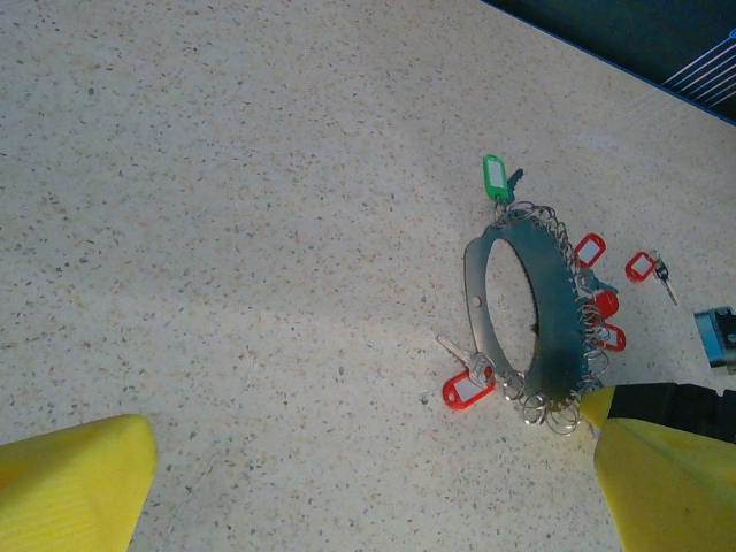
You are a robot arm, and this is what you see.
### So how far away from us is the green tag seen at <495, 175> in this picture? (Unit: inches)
Approx. 16 in.

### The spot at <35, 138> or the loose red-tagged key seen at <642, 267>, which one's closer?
The spot at <35, 138>.

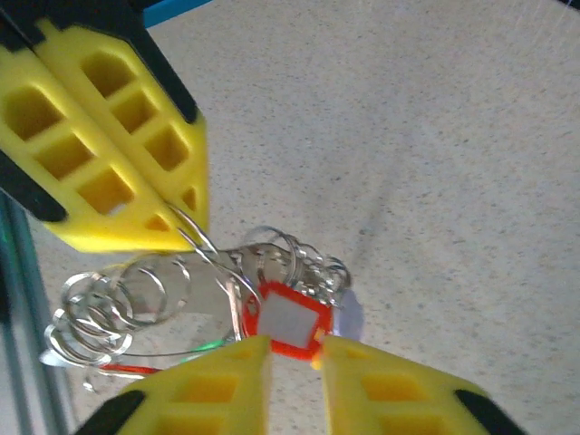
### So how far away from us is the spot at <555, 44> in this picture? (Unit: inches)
Approx. 17 in.

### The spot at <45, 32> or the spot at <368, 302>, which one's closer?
The spot at <45, 32>.

